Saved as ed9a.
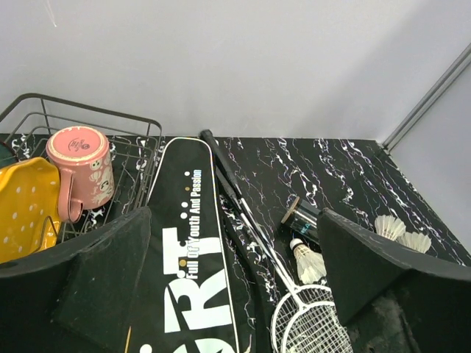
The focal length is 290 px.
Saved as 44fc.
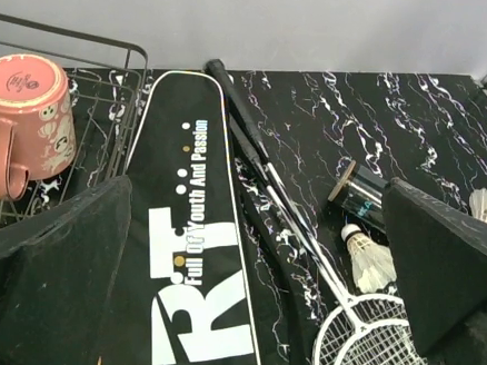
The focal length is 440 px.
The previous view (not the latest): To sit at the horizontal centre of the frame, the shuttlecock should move left.
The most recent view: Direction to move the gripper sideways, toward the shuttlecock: right.
